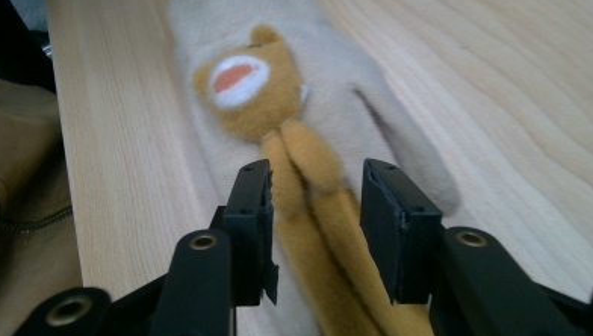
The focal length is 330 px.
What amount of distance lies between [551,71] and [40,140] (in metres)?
0.295

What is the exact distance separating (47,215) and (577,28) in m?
0.313

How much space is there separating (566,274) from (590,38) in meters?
0.123

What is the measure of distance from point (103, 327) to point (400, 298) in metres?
0.059

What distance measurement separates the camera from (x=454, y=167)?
156 mm

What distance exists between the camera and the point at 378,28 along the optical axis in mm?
193

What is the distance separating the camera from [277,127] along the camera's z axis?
126 mm

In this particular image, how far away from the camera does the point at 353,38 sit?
0.633ft

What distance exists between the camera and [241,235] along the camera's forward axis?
7.0cm

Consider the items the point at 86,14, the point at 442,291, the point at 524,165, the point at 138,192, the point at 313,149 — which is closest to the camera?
the point at 442,291

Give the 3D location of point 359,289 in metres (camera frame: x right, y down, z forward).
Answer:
(0.024, 0.046, 0.126)

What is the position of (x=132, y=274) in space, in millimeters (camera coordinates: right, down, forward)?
(-80, 52, 159)

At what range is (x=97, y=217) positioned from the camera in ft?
0.568

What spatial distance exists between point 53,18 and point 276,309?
26.7 cm

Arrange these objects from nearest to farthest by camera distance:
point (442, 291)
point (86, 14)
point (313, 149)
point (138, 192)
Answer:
1. point (442, 291)
2. point (313, 149)
3. point (138, 192)
4. point (86, 14)

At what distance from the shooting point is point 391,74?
0.180 metres

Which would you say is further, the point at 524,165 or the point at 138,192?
the point at 138,192

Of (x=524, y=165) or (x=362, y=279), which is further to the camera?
(x=524, y=165)

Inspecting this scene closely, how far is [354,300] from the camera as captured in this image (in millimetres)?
127

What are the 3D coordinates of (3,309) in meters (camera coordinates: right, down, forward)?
(-0.146, 0.071, 0.161)

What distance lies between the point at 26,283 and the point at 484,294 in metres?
0.209

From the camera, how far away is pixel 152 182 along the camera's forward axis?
177 millimetres

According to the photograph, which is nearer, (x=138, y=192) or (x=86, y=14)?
(x=138, y=192)
